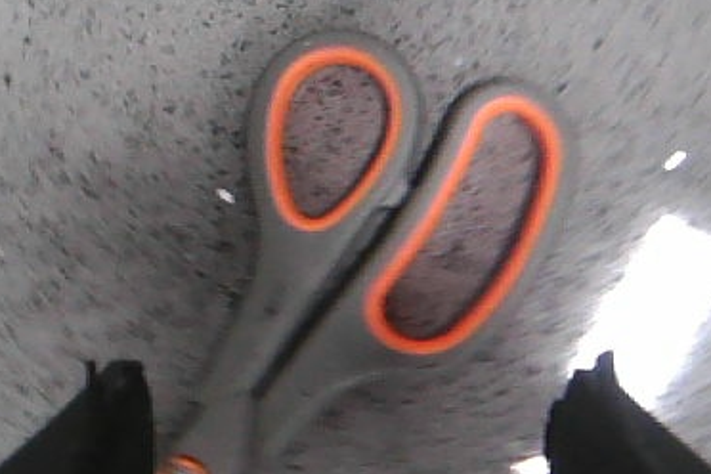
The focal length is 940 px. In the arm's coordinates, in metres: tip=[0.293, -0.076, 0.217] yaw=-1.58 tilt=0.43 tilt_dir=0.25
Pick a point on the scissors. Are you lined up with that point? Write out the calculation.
Scissors: at (310, 335)
Spot straight below the gripper: (393, 336)
Error right in the picture ≈ -0.019 m
Error up in the picture ≈ 0.000 m
Picture right, in the arm's axes = (cos(yaw), sin(yaw)) = (cos(-1.58), sin(-1.58)) = (-0.009, -1.000)
Picture up, in the arm's axes = (-sin(yaw), cos(yaw)) = (1.000, -0.009)
Move = error right * picture right + error up * picture up = -0.019 * (-0.009, -1.000) + 0.000 * (1.000, -0.009) = (0.000, 0.019) m
Target = tip + move = (0.293, -0.076) + (0.000, 0.019) = (0.293, -0.057) m
Distance to move = sqrt(0.000^2 + 0.019^2) = 0.019 m
Lined up (within 0.02 m)? 0.019 < 0.02, so yes
